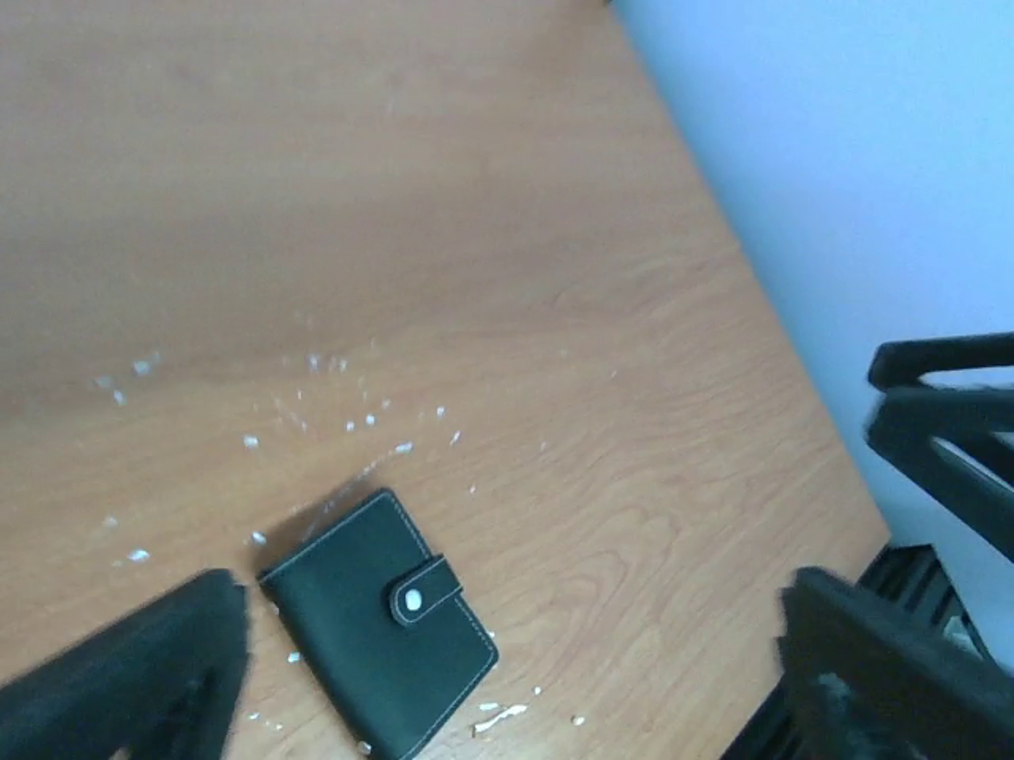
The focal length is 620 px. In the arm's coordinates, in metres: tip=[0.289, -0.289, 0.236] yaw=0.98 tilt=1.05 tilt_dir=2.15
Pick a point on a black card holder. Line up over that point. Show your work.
Black card holder: pixel (377, 618)
Where the gripper would land: (213, 671)
Gap right in the picture ≈ 0.062 m
Gap up in the picture ≈ 0.024 m
Picture right, in the arm's axes = (cos(yaw), sin(yaw)) = (cos(0.98), sin(0.98)) = (0.557, 0.830)
Picture up, in the arm's axes = (-sin(yaw), cos(yaw)) = (-0.830, 0.557)
Move = gap right * picture right + gap up * picture up = 0.062 * (0.557, 0.830) + 0.024 * (-0.830, 0.557) = (0.015, 0.065) m
New position = tip + move = (0.289, -0.289) + (0.015, 0.065) = (0.304, -0.224) m
Length of the move = sqrt(0.015^2 + 0.065^2) = 0.067 m
Lined up before moving (within 0.02 m)? 0.067 >= 0.02, so no
